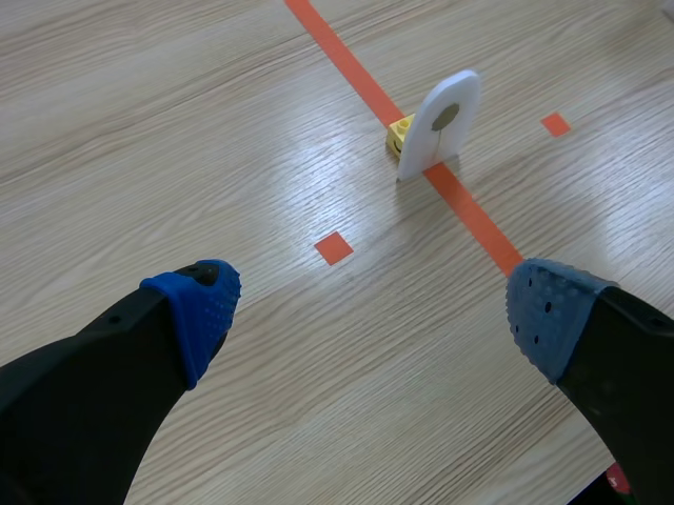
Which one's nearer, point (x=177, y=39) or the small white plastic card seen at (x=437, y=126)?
It looks like the small white plastic card seen at (x=437, y=126) is nearer.
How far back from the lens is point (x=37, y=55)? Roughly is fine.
34 centimetres, roughly.
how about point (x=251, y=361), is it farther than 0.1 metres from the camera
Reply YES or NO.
YES.
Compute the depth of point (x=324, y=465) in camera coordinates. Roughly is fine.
It's about 25 centimetres away.
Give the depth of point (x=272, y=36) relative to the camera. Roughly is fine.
The camera is 36 centimetres from point (x=272, y=36).
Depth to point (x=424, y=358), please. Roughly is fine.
About 27 centimetres from the camera.
